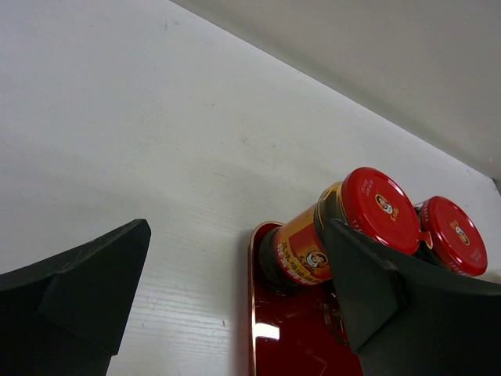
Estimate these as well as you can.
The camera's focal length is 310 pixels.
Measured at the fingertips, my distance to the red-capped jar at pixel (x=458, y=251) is 17.8 centimetres.
